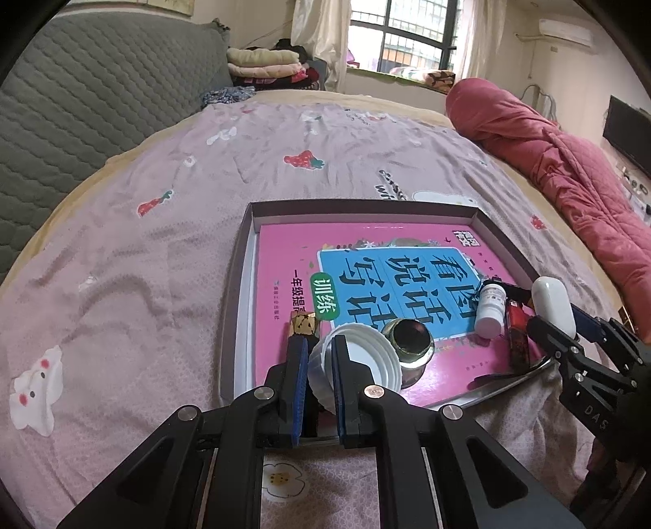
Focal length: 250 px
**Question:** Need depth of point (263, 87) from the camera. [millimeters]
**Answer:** I'd estimate 1306 millimeters.

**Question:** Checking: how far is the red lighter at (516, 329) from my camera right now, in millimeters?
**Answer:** Estimated at 173 millimeters.

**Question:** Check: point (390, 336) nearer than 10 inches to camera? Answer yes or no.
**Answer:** Yes

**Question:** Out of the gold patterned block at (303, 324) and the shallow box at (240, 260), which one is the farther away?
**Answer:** The shallow box, by depth.

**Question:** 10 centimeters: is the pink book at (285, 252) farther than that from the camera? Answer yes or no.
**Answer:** Yes

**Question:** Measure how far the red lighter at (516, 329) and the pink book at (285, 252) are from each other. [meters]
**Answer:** About 0.232 meters apart.

